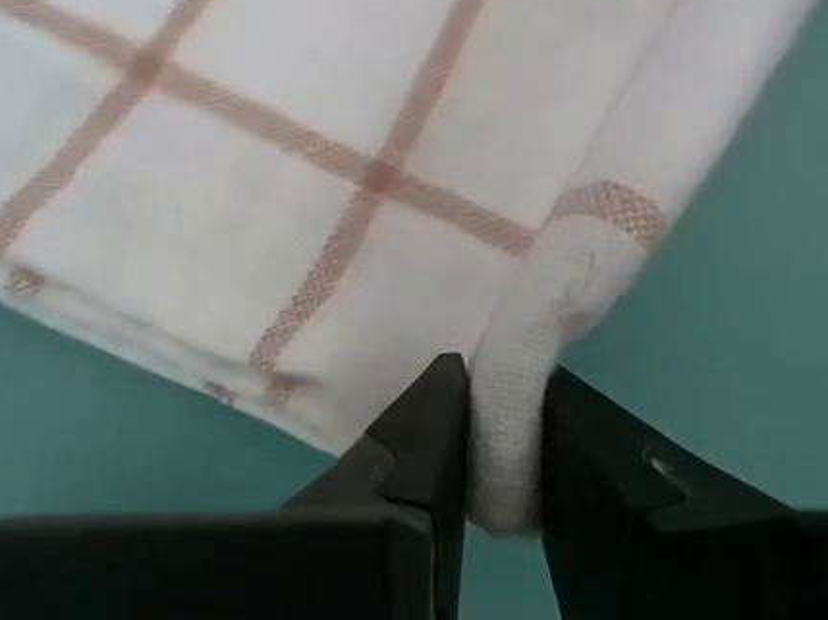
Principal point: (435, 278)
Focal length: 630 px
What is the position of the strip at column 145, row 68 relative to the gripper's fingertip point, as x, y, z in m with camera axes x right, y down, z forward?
-0.079, -0.069, 0.037
